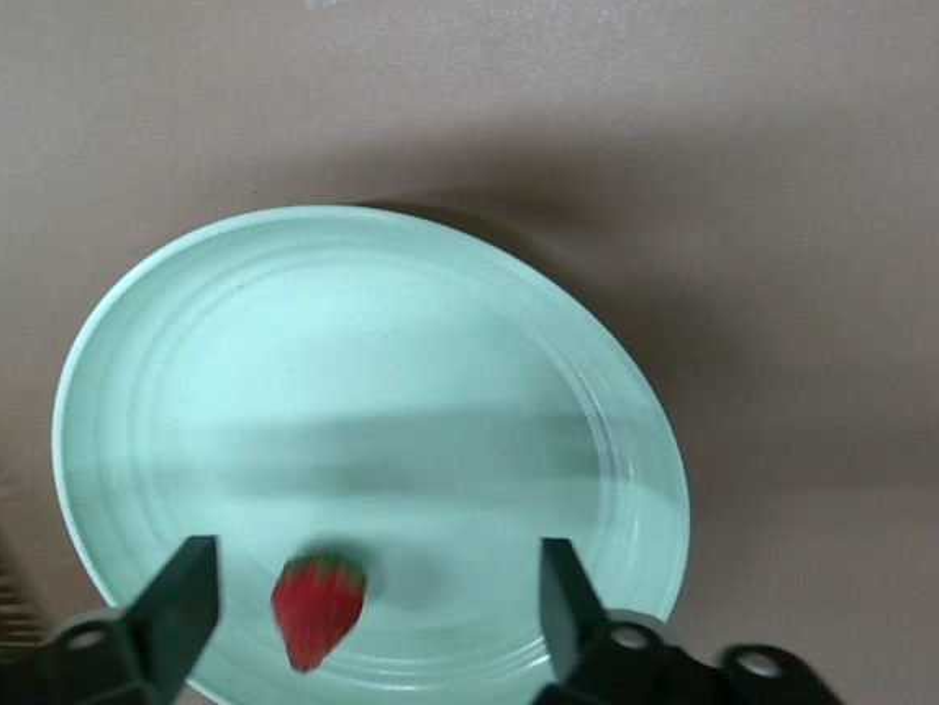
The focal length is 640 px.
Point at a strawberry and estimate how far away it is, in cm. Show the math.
Pixel: (318, 609)
Edges: (287, 654), (340, 558)
Apparent span = sqrt((340 - 287)^2 + (654 - 558)^2) = 110 px
True span ≈ 3.5 cm
Depth = focal length * true span / apparent span = 640 * 3.5 / 110 = 20.4 cm
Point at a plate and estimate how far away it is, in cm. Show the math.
Pixel: (382, 343)
Edges: (53, 455), (680, 455)
Apparent span = 680 - 53 = 627 px
True span ≈ 18.9 cm
Depth = focal length * true span / apparent span = 640 * 18.9 / 627 = 19.3 cm
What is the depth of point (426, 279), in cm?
18.3
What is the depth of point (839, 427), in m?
0.186
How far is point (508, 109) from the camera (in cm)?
17.1
